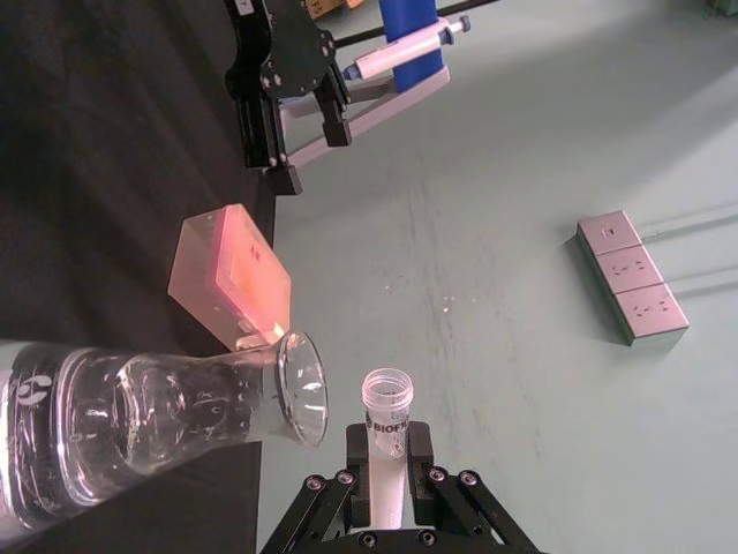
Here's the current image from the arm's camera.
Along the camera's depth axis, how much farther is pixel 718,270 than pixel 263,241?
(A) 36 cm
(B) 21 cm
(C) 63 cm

A

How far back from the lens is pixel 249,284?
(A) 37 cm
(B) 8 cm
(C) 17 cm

A

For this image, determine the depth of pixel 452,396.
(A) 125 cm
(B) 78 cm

B

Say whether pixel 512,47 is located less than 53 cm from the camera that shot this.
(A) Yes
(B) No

B

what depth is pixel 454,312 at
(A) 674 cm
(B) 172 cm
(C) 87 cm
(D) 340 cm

C

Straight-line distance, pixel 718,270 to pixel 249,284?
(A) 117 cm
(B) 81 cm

B

